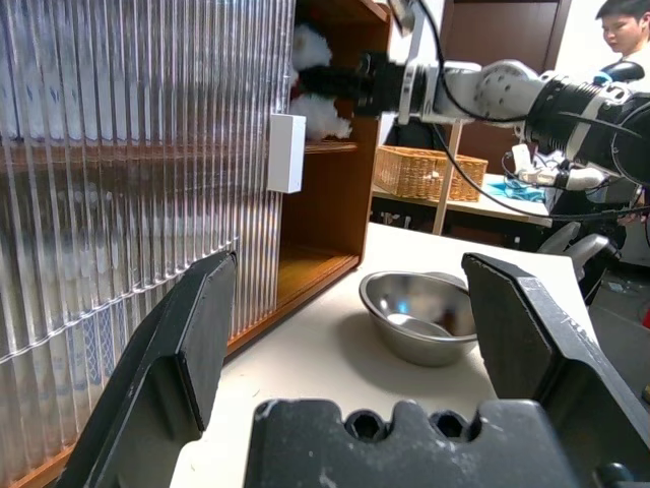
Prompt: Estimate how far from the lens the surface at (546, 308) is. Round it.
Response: 0.08 meters

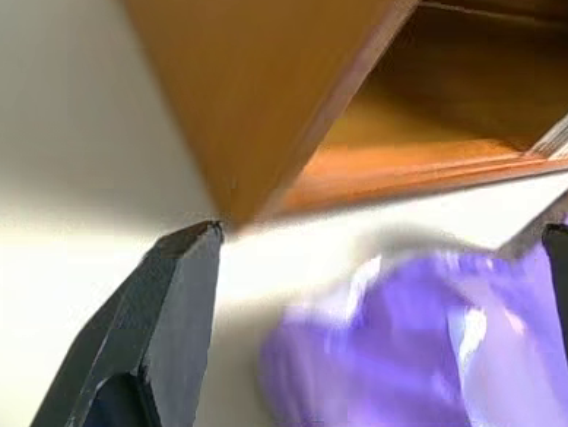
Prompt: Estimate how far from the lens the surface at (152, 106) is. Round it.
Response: 0.25 meters

